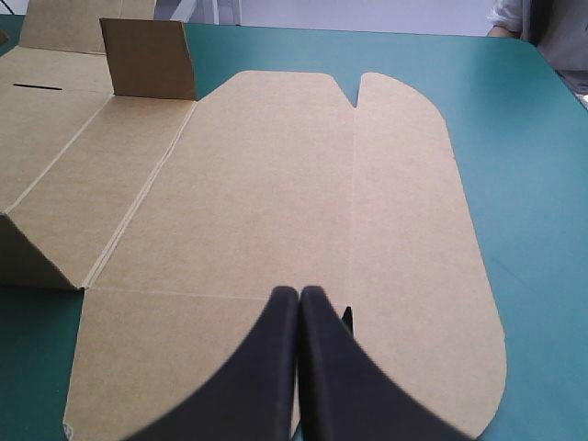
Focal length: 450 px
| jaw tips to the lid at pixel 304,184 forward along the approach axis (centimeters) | 29.0 |
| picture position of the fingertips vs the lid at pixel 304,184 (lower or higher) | lower |
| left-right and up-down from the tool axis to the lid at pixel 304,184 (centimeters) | right 0.9, then down 6.1 |
